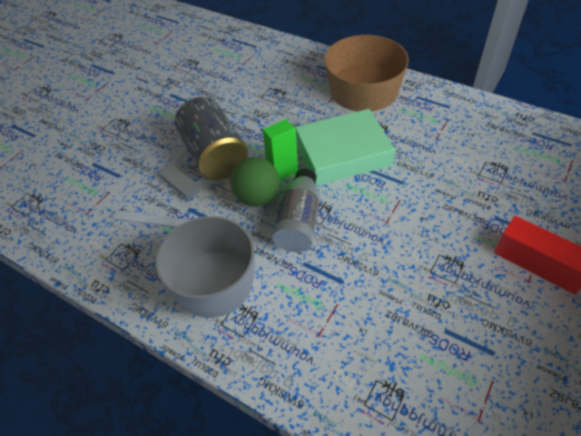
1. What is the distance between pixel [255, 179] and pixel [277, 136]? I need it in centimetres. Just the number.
6.4
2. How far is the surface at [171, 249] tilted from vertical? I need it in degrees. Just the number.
5
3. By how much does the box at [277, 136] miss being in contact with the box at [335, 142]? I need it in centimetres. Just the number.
1.5
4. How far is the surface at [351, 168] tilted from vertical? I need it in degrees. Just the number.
0
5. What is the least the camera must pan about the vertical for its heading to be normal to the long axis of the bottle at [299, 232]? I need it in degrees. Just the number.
80
